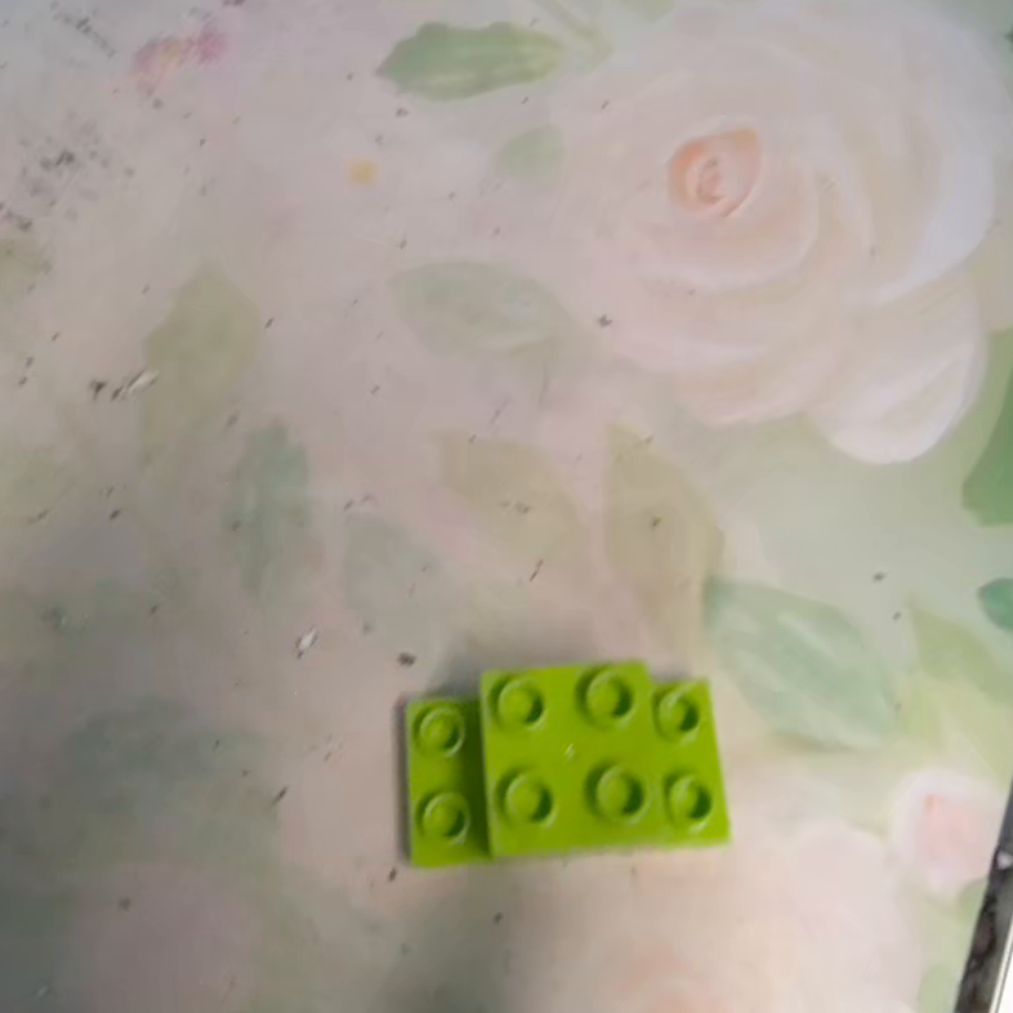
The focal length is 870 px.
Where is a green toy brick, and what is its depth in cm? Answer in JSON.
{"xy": [565, 781], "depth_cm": 15.8}
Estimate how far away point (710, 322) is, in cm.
22.2
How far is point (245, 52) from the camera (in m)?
0.255
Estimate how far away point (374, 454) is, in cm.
21.3
